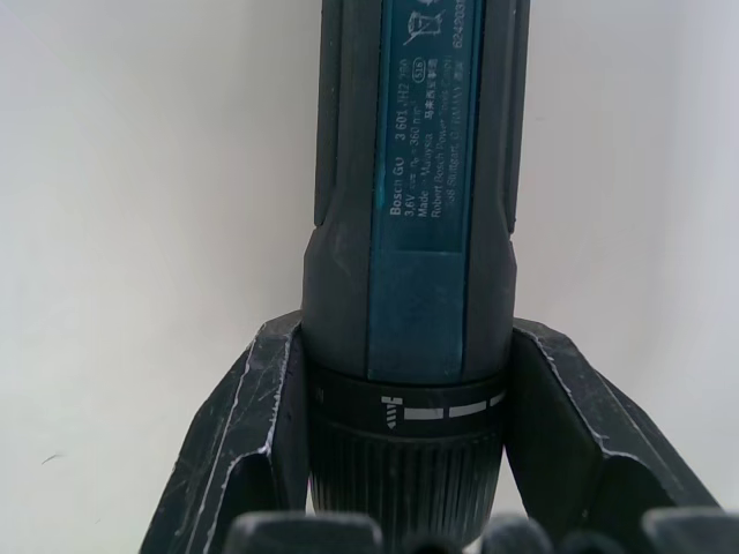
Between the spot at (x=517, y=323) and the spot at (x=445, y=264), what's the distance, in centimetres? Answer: Just about 2.5 cm.
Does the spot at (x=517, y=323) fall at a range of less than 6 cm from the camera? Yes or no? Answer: no
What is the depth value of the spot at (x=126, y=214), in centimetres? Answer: Somewhere near 9.1 cm.
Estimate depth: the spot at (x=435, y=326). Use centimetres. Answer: It's 7.0 cm away.
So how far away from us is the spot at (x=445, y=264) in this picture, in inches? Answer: About 2.7 in.
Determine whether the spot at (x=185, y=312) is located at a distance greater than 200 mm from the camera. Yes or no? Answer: no
